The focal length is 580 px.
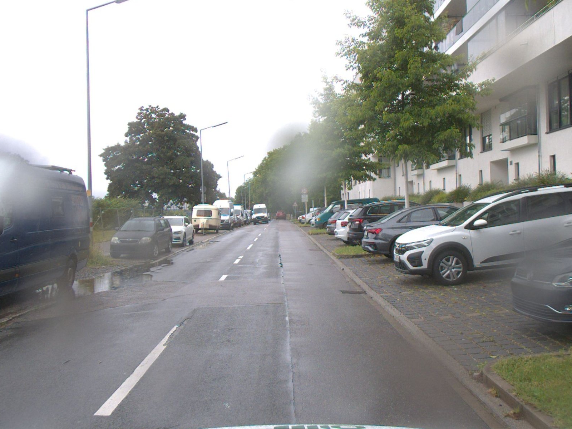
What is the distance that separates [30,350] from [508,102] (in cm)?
2896

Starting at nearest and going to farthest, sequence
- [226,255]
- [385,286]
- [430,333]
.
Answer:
[430,333]
[385,286]
[226,255]

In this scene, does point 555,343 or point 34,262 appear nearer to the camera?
point 555,343

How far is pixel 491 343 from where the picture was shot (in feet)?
21.7

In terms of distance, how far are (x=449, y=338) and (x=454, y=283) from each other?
3.97m

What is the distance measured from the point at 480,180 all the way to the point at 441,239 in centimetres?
2669

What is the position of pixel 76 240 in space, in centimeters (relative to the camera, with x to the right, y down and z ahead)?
(-495, 59, 1367)

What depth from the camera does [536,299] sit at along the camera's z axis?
645 centimetres

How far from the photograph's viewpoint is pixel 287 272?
15.2 metres

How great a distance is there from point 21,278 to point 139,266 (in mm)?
9769

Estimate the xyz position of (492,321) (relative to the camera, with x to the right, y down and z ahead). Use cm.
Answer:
(276, 137, 773)

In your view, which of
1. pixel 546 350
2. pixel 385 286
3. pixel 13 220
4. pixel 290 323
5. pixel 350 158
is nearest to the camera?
pixel 546 350

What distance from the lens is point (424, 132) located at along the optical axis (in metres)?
20.4

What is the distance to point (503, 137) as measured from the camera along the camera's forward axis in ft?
104

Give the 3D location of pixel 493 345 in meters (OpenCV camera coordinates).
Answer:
(2.34, 1.41, 6.51)

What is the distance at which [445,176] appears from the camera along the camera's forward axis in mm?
43084

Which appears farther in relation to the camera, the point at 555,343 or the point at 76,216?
the point at 76,216

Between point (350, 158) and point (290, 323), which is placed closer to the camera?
point (290, 323)

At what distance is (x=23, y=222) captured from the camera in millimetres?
10696

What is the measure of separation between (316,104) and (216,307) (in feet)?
94.5

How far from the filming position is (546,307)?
20.8 ft

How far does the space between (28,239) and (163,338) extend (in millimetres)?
5245

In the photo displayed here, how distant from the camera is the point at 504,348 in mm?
6332
